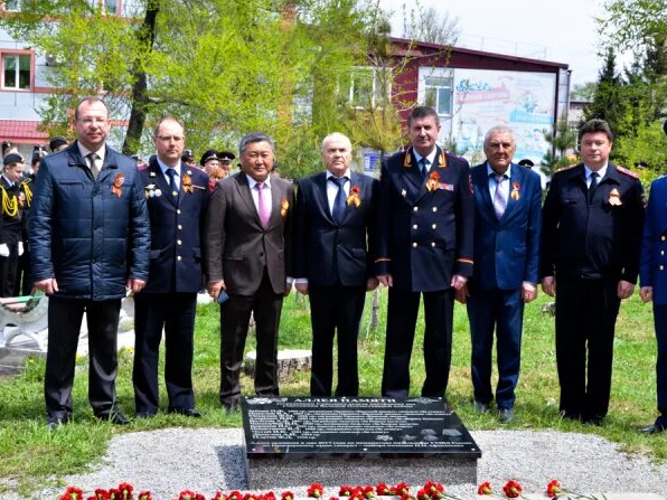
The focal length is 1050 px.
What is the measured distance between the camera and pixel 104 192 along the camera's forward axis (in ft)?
23.5

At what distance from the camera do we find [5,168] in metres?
14.8

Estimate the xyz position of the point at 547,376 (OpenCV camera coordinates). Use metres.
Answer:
(2.07, 1.22, 10.08)

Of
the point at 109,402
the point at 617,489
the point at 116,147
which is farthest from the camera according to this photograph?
the point at 116,147

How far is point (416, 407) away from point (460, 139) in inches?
1569

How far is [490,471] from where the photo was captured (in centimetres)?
640

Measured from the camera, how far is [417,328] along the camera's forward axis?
13.1m

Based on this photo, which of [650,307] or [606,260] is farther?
[650,307]

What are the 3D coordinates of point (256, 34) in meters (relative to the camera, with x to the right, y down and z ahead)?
(-1.47, -4.14, 20.28)

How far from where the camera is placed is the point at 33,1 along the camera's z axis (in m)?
22.1

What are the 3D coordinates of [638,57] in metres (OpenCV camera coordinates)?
(8.85, -5.59, 30.35)

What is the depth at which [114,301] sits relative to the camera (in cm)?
735

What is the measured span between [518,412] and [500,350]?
1.88 ft

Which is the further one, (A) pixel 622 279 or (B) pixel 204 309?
(B) pixel 204 309

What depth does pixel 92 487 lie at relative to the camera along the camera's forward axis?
594 cm

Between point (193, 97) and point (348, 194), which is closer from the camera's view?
point (348, 194)

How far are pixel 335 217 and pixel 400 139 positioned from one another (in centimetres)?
897

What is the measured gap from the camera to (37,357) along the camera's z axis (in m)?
10.5

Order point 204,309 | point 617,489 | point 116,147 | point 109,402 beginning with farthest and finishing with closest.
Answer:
point 116,147
point 204,309
point 109,402
point 617,489

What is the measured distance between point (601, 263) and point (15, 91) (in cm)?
3626

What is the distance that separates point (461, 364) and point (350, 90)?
14686 millimetres

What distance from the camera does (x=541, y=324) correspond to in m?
13.5

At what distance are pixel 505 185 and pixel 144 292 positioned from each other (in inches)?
108
